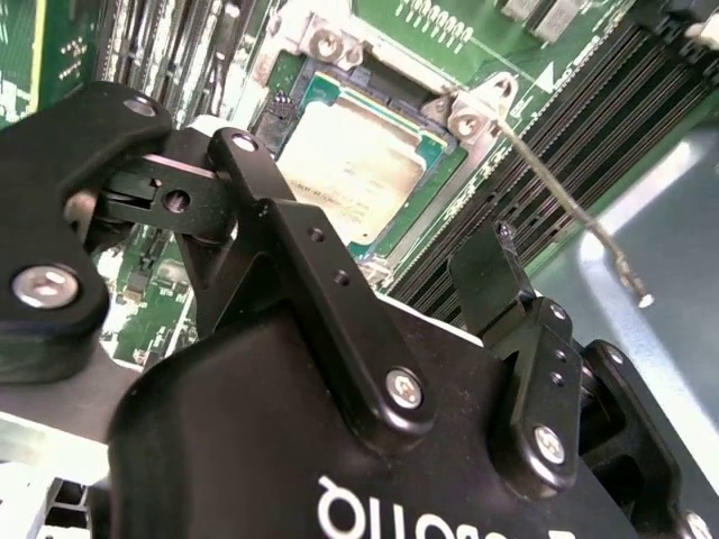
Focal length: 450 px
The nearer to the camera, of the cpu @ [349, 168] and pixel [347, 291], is pixel [347, 291].
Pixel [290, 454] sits 59 millimeters from the camera.
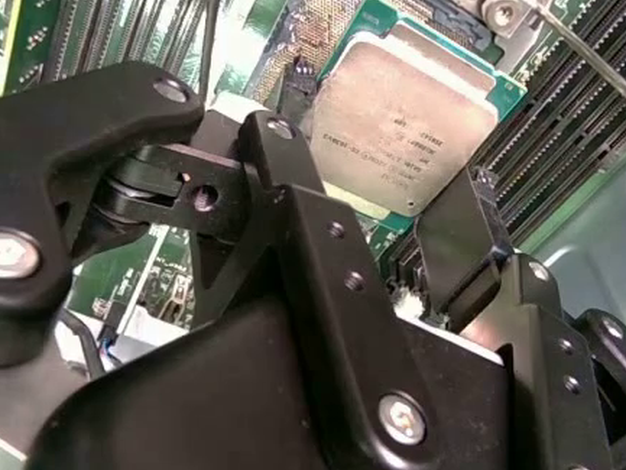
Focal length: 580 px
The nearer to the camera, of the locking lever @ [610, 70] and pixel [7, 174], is pixel [7, 174].
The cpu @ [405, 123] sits 146 millimeters from the camera.
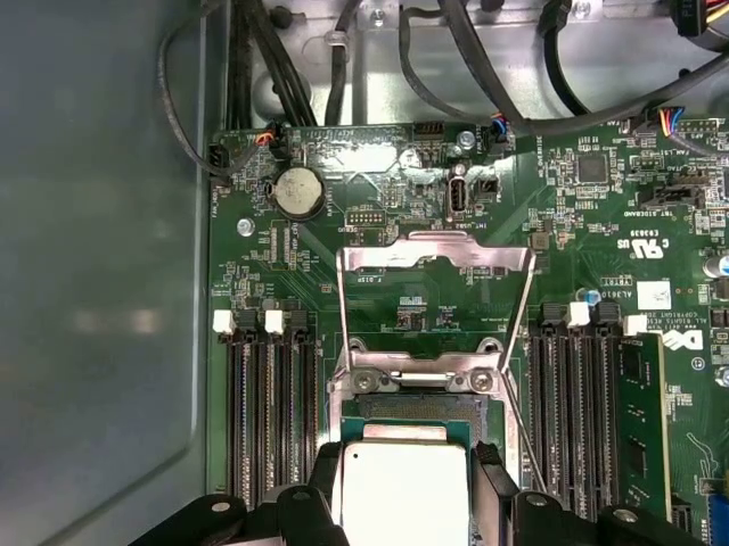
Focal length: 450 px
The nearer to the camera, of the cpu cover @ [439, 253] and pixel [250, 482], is the cpu cover @ [439, 253].
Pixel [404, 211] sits 190 millimeters from the camera.
